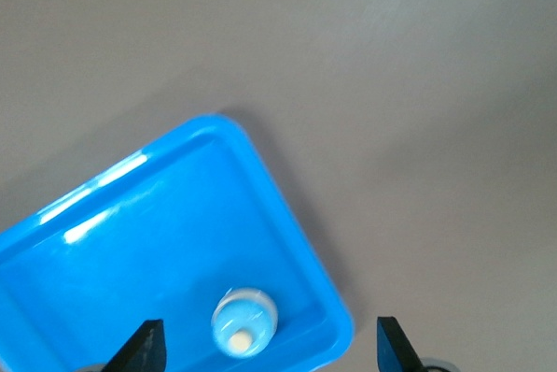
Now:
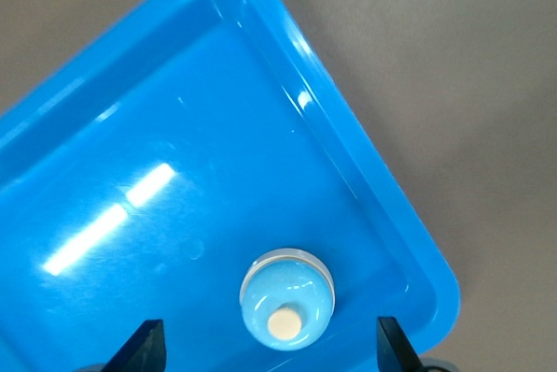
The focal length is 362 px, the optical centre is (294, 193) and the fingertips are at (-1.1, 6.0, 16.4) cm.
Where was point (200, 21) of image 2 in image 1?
[194, 147]
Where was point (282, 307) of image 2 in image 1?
[240, 330]
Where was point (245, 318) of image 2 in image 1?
[214, 335]
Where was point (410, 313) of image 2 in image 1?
[320, 340]
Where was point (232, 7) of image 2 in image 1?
[217, 140]
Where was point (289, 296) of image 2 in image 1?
[245, 323]
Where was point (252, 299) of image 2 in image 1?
[220, 323]
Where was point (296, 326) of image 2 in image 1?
[248, 343]
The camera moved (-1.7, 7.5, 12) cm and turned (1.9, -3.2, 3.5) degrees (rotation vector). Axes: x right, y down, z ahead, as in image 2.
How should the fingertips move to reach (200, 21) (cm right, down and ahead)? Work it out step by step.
In image 1: (194, 147)
Lens distortion: small
Corrected for the turn = (194, 147) rotated by (-1.9, 3.2, -3.5) degrees = (214, 165)
Parallax in y = 165 - 21 = 144 px
Pixels from centre = 165 - 193 = -28 px
Depth = (focal length * move down - pixels from centre * move ahead) / parallax = (362 * 7.5 - (-28) * 12) / 144 = (2715 - (-336)) / 144 = 3051 / 144 = 21.2 cm
Right of the camera ≈ -5.6 cm
Down from the camera ≈ -10.2 cm
Offset = (right, down, depth) - fingertips = (-5.6, -10.2, 21.2) - (-1.1, 6.0, 16.4) = (-4.5, -16.2, 4.8) cm
Between the fingers? no
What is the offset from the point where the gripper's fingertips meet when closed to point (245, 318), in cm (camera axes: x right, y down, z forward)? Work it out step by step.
In image 1: (214, 335)
Lens distortion: small
Corrected for the turn = (214, 335) rotated by (-1.9, 3.2, -3.5) degrees = (243, 352)
Parallax in y = 352 - 318 = 34 px
Pixels from centre = 352 - 193 = 159 px
Depth = (focal length * move down - pixels from centre * move ahead) / parallax = (362 * 7.5 - 159 * 12) / 34 = (2715 - 1908) / 34 = 807 / 34 = 23.7 cm
Right of the camera = (x - centre x) * depth / focal length = (245 - 294) * 23.7 / 362 = -3.2 cm
Down from the camera = (y - centre y) * depth / focal length = (318 - 193) * 23.7 / 362 = 8.2 cm
Offset = (right, down, depth) - fingertips = (-3.2, 8.2, 23.7) - (-1.1, 6.0, 16.4) = (-2.1, 2.2, 7.3) cm
Between the fingers? no
